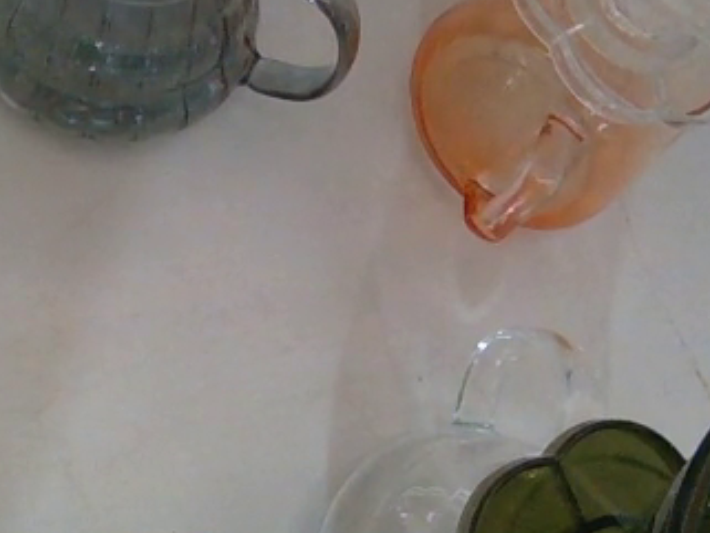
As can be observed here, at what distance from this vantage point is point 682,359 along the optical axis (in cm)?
38.1

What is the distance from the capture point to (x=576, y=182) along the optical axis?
0.325m

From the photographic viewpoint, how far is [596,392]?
1.173ft

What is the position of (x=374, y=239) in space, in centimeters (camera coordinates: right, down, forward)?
(0.7, -1.0, 33.5)

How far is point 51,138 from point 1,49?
38mm

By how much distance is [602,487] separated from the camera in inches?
8.94

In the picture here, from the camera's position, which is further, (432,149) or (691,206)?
(691,206)

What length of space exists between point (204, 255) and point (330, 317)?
0.168 ft

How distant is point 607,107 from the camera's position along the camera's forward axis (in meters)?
0.281

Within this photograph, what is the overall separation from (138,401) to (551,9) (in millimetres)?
184

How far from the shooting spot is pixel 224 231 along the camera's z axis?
1.022ft

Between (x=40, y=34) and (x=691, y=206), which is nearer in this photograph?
(x=40, y=34)

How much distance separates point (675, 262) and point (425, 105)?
0.451 ft

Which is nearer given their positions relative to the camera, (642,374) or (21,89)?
(21,89)

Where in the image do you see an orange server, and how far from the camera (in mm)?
[487,93], 336 mm

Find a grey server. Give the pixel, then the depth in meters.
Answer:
(82,58), 0.260 meters

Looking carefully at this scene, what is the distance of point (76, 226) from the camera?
290 mm

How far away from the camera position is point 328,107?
0.343 m

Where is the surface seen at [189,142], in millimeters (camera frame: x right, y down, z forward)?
(-61, -46, 315)
